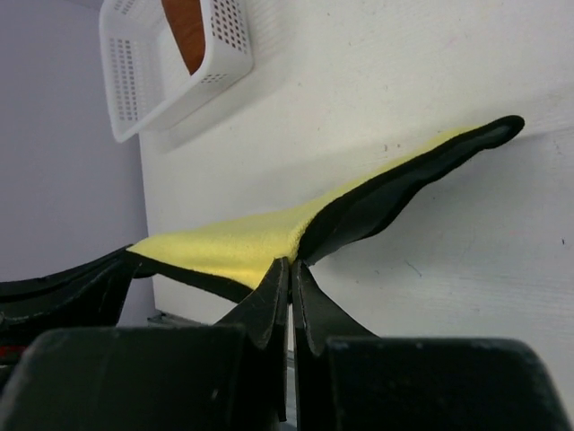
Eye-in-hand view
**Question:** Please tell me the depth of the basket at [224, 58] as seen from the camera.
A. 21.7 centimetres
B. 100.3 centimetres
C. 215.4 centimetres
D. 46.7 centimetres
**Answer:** D.

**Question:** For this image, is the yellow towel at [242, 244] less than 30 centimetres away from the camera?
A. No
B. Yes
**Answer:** B.

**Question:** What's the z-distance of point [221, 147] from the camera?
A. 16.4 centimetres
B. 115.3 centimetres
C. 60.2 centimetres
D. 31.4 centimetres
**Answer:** C.

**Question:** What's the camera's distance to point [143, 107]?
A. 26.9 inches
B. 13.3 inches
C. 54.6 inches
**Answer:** A.

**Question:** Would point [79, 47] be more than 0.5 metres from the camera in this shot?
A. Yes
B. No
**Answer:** A.

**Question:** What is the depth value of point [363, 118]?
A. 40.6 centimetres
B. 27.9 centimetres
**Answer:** A.

